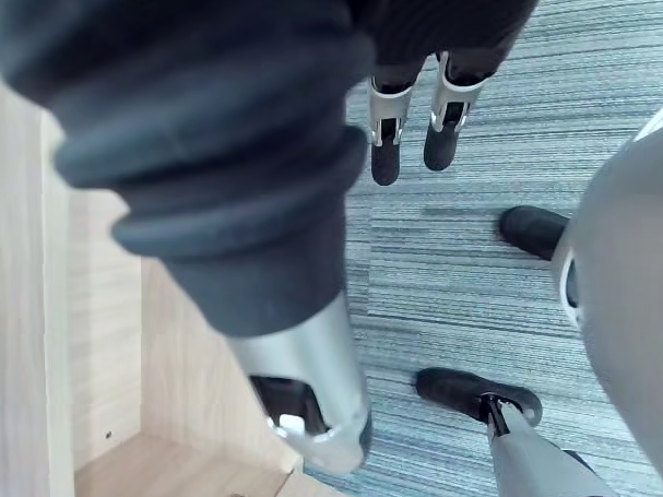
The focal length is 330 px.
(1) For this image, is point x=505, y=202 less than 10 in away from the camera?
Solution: no
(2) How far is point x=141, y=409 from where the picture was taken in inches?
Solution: about 26.5 in
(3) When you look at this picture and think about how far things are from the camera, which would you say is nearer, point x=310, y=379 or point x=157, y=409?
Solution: point x=310, y=379
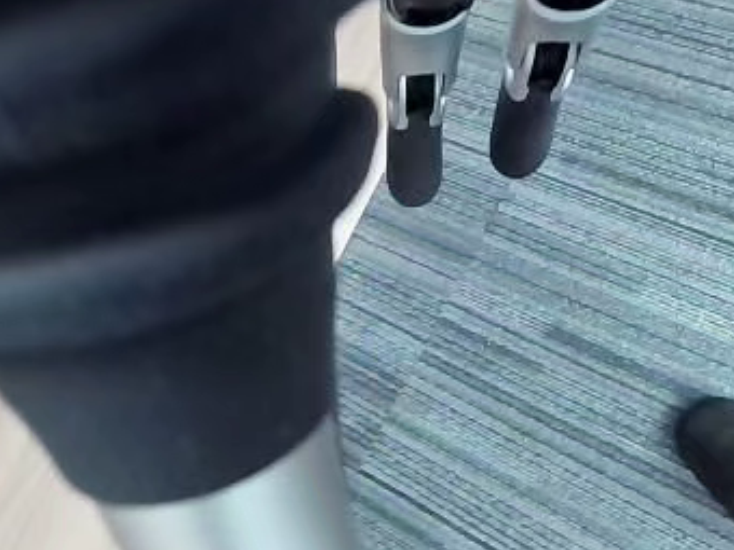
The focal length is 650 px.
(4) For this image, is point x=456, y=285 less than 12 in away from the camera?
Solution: no
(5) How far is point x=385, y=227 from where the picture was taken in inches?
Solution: about 25.4 in
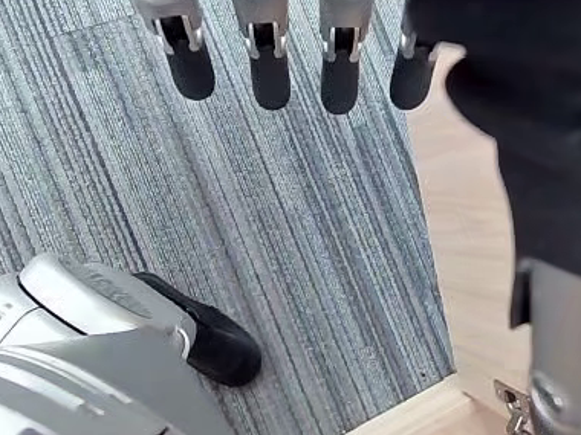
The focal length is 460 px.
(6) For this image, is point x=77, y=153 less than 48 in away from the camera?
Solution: yes
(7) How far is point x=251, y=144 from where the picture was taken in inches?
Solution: about 23.2 in
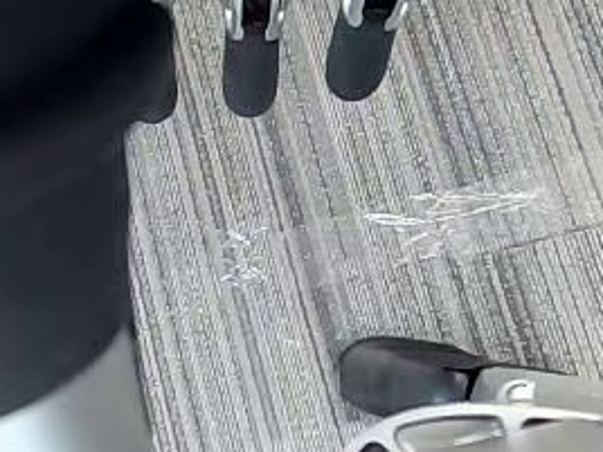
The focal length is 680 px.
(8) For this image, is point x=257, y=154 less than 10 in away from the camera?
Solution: no
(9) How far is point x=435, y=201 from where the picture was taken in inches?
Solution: about 23.3 in
